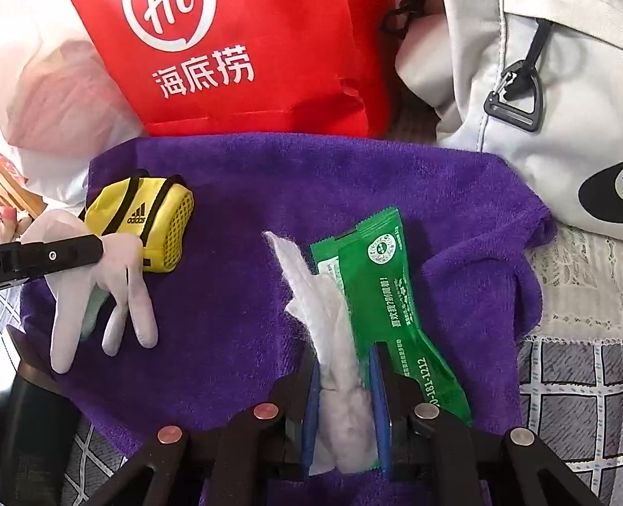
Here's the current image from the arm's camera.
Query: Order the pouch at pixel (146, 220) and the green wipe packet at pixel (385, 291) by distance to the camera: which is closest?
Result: The green wipe packet
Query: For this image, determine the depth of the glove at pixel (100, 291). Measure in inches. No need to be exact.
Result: 7 inches
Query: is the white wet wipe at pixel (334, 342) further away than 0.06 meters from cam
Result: Yes
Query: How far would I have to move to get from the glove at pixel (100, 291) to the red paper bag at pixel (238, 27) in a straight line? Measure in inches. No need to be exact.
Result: 7 inches
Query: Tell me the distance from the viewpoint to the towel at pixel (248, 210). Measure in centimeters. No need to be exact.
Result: 21 centimeters
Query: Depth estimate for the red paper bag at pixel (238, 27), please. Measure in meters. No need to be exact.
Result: 0.15 meters
